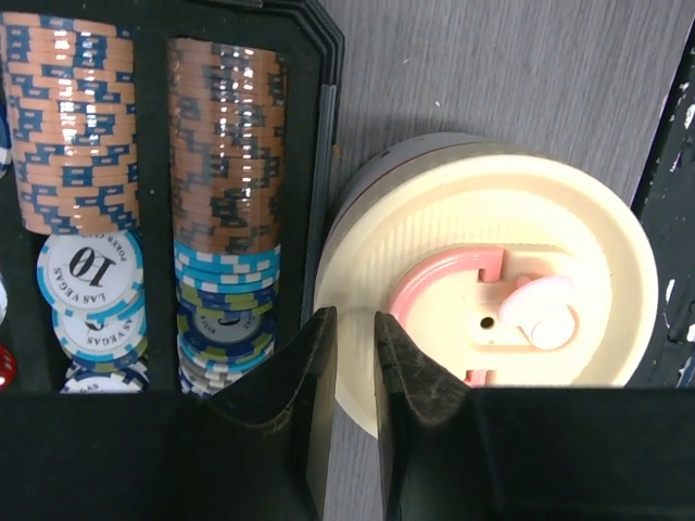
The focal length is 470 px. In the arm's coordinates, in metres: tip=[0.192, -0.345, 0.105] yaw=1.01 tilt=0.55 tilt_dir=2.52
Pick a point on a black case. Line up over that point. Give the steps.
Black case: pixel (289, 27)
Where the gripper would land: (353, 309)
Offset right in the image ≈ -0.019 m
Offset up in the image ≈ 0.089 m
Image right, in the arm's axes = (cos(yaw), sin(yaw)) = (cos(1.01), sin(1.01)) = (0.532, 0.847)
Image up, in the arm's axes = (-sin(yaw), cos(yaw)) = (-0.847, 0.532)
Move = offset right × image right + offset up × image up = -0.019 × (0.532, 0.847) + 0.089 × (-0.847, 0.532) = (-0.085, 0.031) m
New position = tip + move = (0.192, -0.345) + (-0.085, 0.031) = (0.107, -0.314) m
Length of the move = √((-0.085)² + 0.031²) = 0.090 m
Lined up before the move (within 0.02 m)? 0.090 ≥ 0.02, so no
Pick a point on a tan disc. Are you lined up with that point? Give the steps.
Tan disc: pixel (481, 205)
Where the gripper would land: (353, 309)
Offset right in the image ≈ 0.041 m
Offset up in the image ≈ 0.035 m
Image right, in the arm's axes = (cos(yaw), sin(yaw)) = (cos(1.01), sin(1.01)) = (0.532, 0.847)
Image up, in the arm's axes = (-sin(yaw), cos(yaw)) = (-0.847, 0.532)
Move = offset right × image right + offset up × image up = 0.041 × (0.532, 0.847) + 0.035 × (-0.847, 0.532) = (-0.008, 0.053) m
New position = tip + move = (0.192, -0.345) + (-0.008, 0.053) = (0.184, -0.292) m
Length of the move = √((-0.008)² + 0.053²) = 0.054 m
Lined up (within 0.02 m)? 0.054 ≥ 0.02, so no
